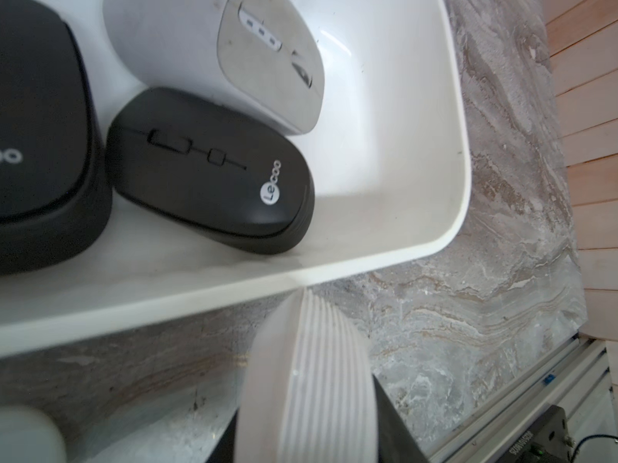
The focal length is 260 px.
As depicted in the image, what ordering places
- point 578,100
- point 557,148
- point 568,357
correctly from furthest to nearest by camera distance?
1. point 578,100
2. point 557,148
3. point 568,357

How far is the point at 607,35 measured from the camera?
401 millimetres

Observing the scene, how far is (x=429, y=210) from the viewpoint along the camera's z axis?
14.9 centimetres

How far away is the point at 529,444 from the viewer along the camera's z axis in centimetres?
26.2

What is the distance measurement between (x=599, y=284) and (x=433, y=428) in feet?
1.488

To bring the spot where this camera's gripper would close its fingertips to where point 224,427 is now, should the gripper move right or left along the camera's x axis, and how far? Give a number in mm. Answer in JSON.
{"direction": "left", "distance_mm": 44}

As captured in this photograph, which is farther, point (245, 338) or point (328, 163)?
point (328, 163)

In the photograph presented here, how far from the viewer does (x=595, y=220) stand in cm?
42.5

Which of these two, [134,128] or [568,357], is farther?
[568,357]

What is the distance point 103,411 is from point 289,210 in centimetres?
11.2

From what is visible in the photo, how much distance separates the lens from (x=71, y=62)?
0.097 metres

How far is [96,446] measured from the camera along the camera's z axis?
0.350 ft

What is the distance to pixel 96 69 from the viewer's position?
119 millimetres

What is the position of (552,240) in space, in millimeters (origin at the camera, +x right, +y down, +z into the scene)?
(344, 12, 359)

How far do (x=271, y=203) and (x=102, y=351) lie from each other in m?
0.092

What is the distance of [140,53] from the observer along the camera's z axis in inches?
4.44

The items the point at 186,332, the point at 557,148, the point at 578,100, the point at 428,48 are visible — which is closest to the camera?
the point at 186,332

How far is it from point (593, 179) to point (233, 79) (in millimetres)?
594

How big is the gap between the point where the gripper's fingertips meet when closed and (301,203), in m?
0.074

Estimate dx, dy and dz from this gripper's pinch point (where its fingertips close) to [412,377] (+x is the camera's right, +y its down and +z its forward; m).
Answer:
(0.079, 0.055, 0.104)

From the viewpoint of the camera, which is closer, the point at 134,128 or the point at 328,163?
the point at 134,128

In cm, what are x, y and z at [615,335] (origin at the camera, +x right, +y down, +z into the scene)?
(50.9, 16.1, 41.7)

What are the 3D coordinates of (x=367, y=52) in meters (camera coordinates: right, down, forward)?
(0.039, -0.110, 0.171)

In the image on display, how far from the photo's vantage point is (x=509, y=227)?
0.298 m

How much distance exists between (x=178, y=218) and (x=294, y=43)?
0.099 metres

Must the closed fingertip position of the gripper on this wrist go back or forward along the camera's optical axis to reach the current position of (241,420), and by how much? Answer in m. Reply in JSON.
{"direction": "back", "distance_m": 0.030}

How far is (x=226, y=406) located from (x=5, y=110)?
5.43 inches
